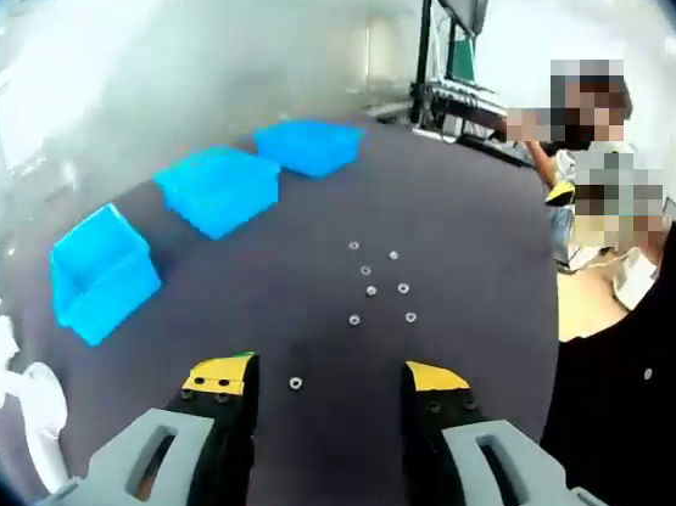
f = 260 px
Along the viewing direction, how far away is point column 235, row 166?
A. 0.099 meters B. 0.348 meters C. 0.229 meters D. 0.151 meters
B

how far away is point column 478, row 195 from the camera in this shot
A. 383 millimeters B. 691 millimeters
A

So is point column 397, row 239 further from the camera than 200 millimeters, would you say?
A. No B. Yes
B

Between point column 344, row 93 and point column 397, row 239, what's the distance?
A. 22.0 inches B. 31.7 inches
B

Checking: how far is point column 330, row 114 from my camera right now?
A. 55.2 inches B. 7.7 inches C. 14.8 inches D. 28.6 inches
D

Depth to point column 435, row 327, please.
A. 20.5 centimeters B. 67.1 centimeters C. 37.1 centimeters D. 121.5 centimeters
A

